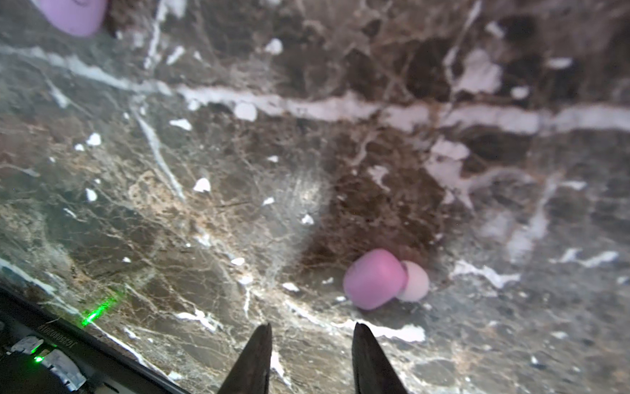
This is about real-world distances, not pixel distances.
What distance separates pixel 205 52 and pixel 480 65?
79 millimetres

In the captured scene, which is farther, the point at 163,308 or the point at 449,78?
the point at 163,308

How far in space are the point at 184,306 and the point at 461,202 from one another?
144mm

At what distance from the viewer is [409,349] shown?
0.103 meters

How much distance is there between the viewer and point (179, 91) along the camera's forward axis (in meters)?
0.085

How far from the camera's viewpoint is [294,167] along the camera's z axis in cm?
8.5

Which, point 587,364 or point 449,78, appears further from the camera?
point 587,364

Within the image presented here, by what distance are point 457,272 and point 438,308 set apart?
0.67 inches

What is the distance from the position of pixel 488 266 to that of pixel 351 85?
7.0 cm

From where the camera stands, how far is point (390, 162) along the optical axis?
0.249 ft

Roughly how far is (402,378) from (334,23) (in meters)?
0.133

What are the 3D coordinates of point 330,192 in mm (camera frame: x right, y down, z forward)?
(5, -1, 85)

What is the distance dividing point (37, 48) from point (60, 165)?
0.162 feet

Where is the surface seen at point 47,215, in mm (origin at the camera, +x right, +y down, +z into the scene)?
(-155, 10, 137)

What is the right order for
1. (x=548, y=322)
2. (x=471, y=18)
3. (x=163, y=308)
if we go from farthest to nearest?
(x=163, y=308) → (x=548, y=322) → (x=471, y=18)

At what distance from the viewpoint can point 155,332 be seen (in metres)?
0.154

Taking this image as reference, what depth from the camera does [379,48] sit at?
65 millimetres

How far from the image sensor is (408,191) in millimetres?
78

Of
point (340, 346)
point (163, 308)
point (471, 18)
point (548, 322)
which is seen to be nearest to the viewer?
point (471, 18)

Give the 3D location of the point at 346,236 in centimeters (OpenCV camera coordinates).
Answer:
(1.1, 1.4, 9.0)

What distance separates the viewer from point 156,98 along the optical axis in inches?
3.49

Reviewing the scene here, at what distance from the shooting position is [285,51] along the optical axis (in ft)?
0.235
